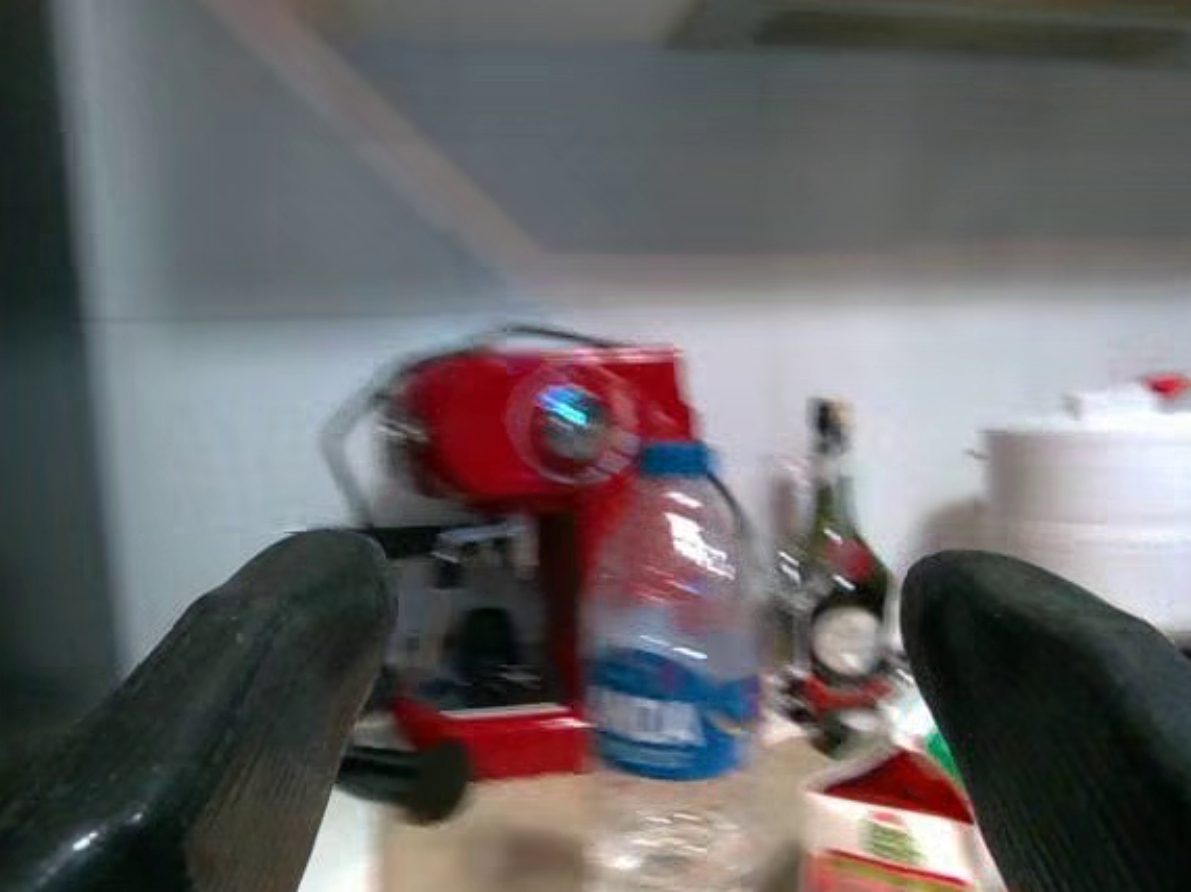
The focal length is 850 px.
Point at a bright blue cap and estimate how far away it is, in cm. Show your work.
Pixel: (664, 457)
Opposite edges: (639, 458), (712, 458)
Size in the image = 712 − 639 = 73 px
Actual size ≈ 2.6 cm
Depth = focal length × actual size ÷ size in the image = 850 × 2.6 ÷ 73 = 30.3 cm
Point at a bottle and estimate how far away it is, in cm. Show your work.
Pixel: (672, 645)
Opposite edges: (590, 719), (757, 720)
Size in the image = √((757 − 590)² + (720 − 719)²) = 167 px
Actual size ≈ 5.9 cm
Depth = focal length × actual size ÷ size in the image = 850 × 5.9 ÷ 167 = 30.0 cm
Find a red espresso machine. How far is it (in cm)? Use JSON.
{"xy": [524, 436], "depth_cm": 53.5}
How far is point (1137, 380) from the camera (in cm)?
89.6
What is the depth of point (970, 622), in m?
0.085
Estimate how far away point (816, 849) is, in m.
0.334
